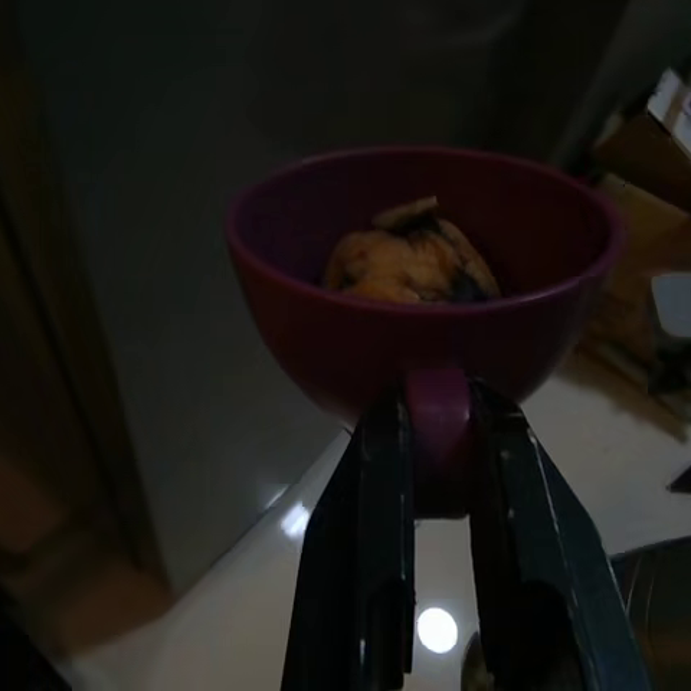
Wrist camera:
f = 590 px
<question>Would the cup go between two walls 7.1 inches apart? Yes or no?</question>
<answer>yes</answer>
<question>If I'm looking through this camera, how far away is the cup? Use inches.</question>
<answer>5.3 inches</answer>
